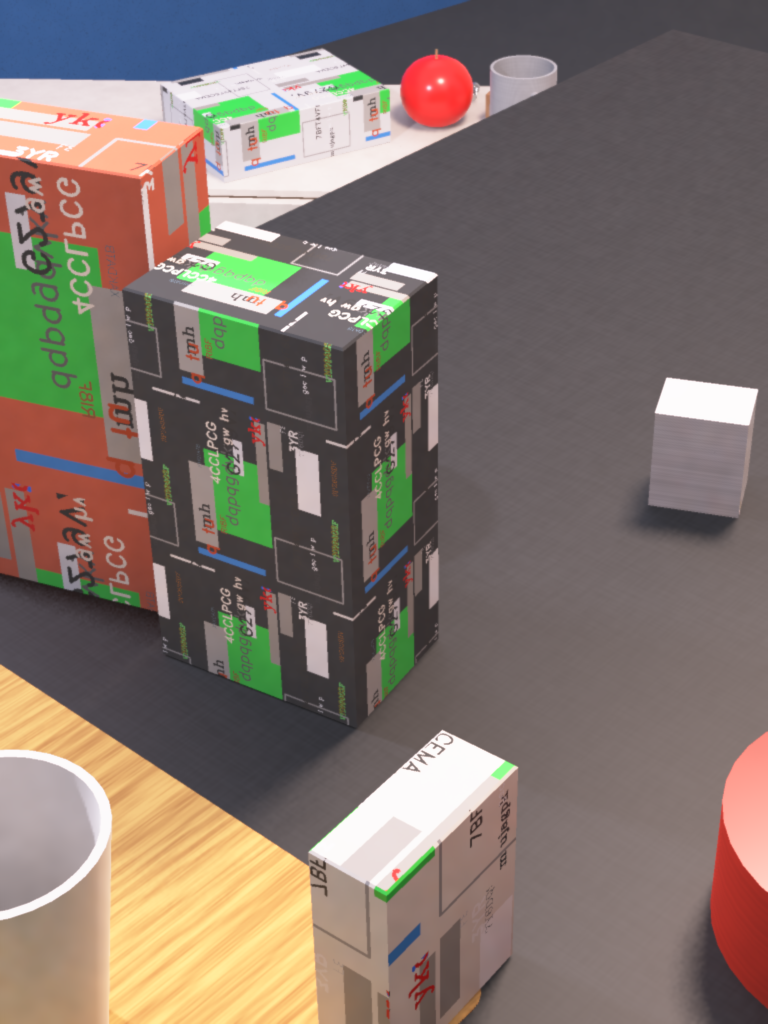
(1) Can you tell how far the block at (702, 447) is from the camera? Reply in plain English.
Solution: The block at (702, 447) sits 0.799 metres from the camera.
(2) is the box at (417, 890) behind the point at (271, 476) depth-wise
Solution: no
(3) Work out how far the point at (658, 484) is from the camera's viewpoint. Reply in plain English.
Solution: The distance between the lens and the point at (658, 484) is 0.816 metres.
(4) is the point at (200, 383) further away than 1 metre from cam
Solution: no
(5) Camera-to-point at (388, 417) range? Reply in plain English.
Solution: Looking through the camera, the point at (388, 417) is about 0.646 metres away.
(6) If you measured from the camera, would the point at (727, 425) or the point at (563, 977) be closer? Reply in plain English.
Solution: Between the point at (727, 425) and the point at (563, 977), the one closer to the camera is the point at (563, 977).
